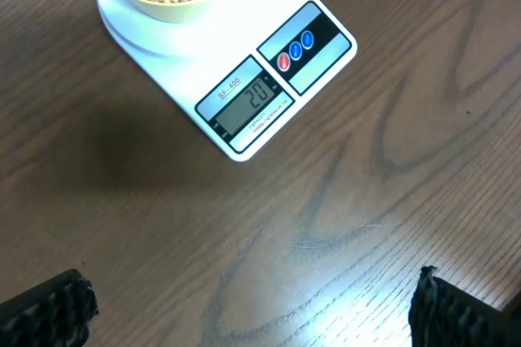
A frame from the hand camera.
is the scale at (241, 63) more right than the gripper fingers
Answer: no
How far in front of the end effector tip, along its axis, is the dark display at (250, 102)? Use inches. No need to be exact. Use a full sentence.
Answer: Looking down the gripper's axis, the fingertips are behind the dark display at (250, 102) by 9in.
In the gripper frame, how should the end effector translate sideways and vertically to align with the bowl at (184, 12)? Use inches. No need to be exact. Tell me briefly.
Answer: The gripper should go 2in to the left and 3in up.
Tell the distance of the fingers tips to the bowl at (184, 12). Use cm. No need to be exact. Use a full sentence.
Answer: The distance separating the bowl at (184, 12) from the fingertips is 22cm.
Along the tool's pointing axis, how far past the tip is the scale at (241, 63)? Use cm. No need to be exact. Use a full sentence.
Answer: The scale at (241, 63) lies ahead of the gripper tips, along the gripper axis, by 23cm.
